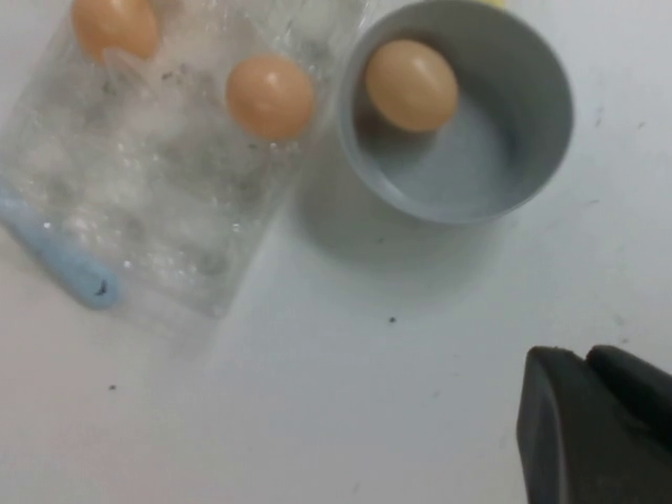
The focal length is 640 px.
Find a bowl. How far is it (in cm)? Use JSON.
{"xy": [467, 172], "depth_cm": 37.9}
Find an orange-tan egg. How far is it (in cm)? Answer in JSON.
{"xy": [124, 25], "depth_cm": 35.8}
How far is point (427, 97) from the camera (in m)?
0.338
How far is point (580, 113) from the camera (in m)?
0.384
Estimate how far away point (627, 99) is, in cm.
38.3
